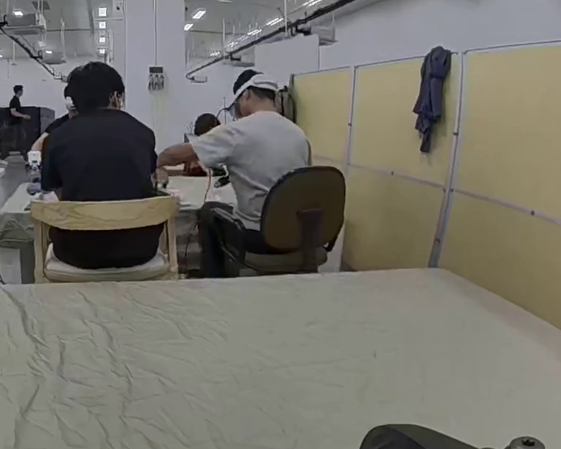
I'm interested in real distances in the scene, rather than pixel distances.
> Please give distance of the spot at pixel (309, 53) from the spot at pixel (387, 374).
328.9 cm
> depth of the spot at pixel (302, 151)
195.1 cm
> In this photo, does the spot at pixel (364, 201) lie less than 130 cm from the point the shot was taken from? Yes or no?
no
